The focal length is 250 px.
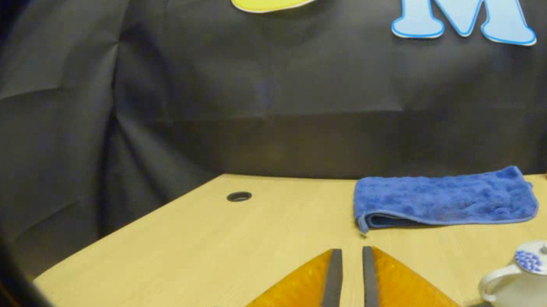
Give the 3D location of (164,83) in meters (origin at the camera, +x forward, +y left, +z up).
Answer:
(0.661, 0.340, 0.223)

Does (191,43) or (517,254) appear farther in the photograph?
(191,43)

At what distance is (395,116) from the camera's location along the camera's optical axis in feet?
1.67

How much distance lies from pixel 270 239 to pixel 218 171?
0.43 m

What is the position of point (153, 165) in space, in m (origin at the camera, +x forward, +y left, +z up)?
(0.755, 0.410, -0.049)

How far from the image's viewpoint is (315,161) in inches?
24.68

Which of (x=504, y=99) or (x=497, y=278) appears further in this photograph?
(x=504, y=99)

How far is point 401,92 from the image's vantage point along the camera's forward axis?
1.605 ft

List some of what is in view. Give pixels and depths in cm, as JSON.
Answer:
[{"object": "folded blue towel", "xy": [446, 197], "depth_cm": 34.9}, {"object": "white teapot", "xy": [529, 278], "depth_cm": 9.2}, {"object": "wooden table", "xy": [201, 247], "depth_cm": 35.3}]

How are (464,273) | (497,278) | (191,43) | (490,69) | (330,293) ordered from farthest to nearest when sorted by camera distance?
(191,43)
(490,69)
(464,273)
(497,278)
(330,293)

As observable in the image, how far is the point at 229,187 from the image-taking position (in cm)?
62.8

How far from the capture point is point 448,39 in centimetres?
40.4

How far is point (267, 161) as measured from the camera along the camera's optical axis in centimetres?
68.1

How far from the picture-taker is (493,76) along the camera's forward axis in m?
0.38

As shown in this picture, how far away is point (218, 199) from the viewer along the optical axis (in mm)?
553

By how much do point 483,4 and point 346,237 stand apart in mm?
692

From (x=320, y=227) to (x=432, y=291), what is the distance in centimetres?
32.2

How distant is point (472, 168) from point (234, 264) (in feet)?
1.93
